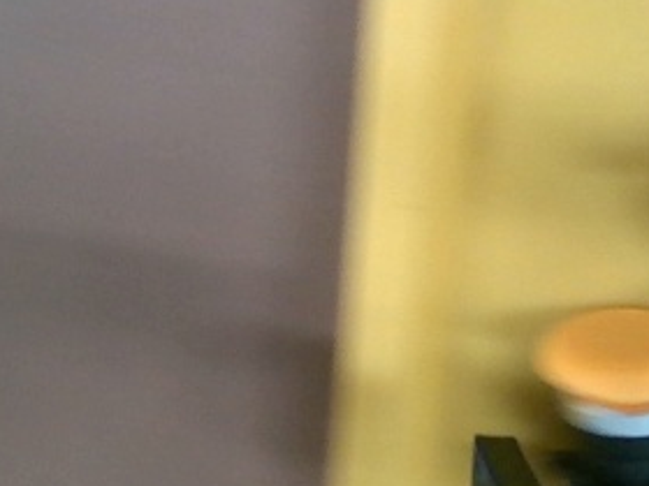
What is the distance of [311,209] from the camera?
0.25 meters

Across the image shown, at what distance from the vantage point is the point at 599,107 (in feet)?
0.75

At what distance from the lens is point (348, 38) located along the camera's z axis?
0.757 ft

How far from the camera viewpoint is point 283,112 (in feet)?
0.78

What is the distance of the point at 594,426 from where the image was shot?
0.735 feet

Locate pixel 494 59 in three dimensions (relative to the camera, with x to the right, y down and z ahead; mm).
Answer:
(43, -47, 227)

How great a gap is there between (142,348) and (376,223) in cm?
9.2

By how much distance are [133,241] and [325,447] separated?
0.266 ft

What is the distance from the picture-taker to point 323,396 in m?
0.26

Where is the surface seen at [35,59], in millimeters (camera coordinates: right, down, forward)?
(-81, -51, 244)

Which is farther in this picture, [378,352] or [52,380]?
[52,380]

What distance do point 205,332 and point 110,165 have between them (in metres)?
0.06

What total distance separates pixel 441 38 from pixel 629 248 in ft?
0.25

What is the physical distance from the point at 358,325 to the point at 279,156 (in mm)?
53

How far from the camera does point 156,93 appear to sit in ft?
0.79

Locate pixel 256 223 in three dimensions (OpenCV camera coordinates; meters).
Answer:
(-0.019, -0.006, 0.249)

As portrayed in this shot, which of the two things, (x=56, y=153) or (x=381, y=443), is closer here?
(x=381, y=443)

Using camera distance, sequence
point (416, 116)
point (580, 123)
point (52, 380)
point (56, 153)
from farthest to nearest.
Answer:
point (52, 380) > point (56, 153) > point (580, 123) > point (416, 116)

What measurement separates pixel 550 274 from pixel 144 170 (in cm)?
11.4

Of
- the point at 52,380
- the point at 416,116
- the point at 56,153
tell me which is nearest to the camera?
the point at 416,116

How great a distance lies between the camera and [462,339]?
25.1 centimetres

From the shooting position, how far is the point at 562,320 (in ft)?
0.80
